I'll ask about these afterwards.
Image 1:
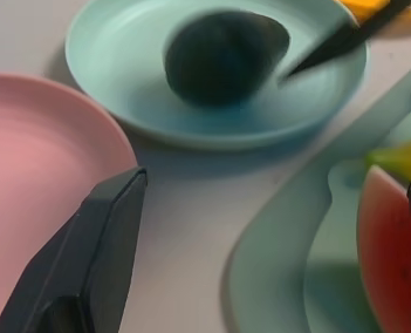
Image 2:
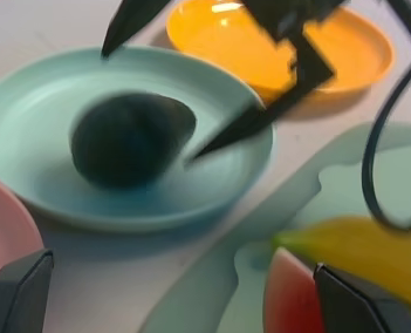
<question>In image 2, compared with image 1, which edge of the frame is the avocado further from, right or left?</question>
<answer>Right</answer>
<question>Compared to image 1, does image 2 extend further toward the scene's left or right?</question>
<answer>Right</answer>
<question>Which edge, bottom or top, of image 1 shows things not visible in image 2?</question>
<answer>Bottom</answer>
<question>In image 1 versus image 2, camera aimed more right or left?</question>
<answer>Left</answer>
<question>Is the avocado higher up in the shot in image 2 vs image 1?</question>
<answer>No</answer>
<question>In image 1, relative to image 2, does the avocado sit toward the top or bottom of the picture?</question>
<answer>Top</answer>
